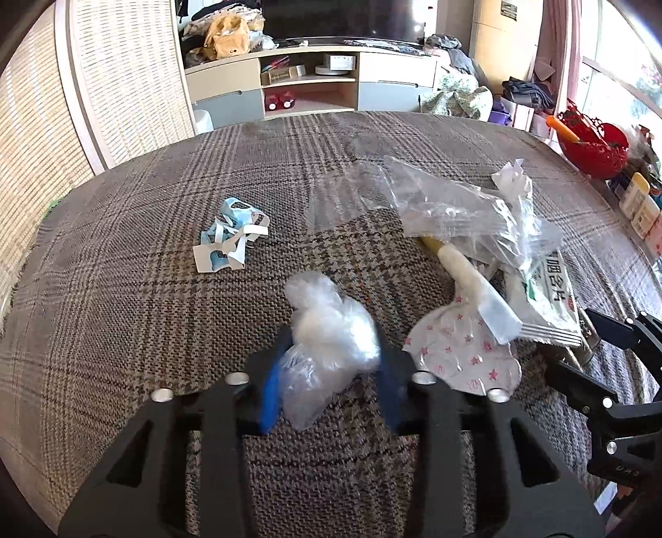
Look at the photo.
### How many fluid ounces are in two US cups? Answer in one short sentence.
Two US cups hold 16 US fluid ounces.

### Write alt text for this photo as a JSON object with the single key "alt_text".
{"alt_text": "A black gripper reaches over a surface covered in checked fabric, with crumpled clear plastic, torn paper and packaging on it, in a cluttered room."}

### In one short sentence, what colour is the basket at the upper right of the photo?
The basket is red.

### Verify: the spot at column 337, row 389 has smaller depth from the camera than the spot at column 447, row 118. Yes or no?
Yes.

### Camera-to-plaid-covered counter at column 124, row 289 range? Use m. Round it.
From the viewpoint of this photo, the plaid-covered counter at column 124, row 289 is 0.14 m away.

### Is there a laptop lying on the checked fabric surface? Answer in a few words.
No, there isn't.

